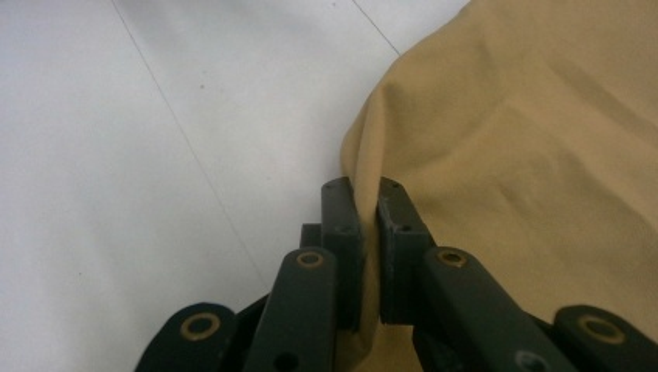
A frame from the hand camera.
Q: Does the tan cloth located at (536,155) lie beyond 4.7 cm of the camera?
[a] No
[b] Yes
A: b
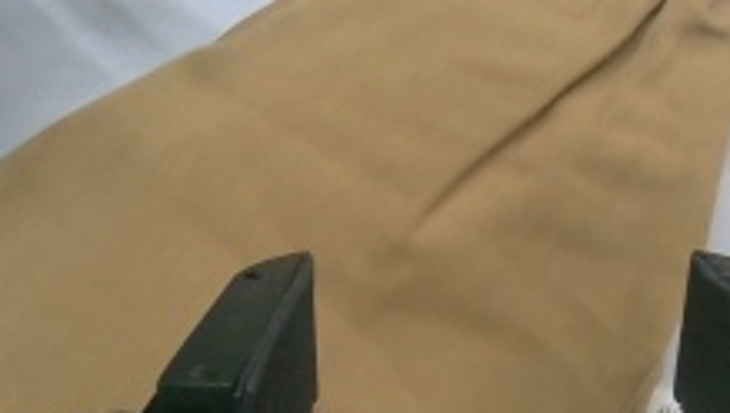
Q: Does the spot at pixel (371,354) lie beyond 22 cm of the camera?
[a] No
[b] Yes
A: a
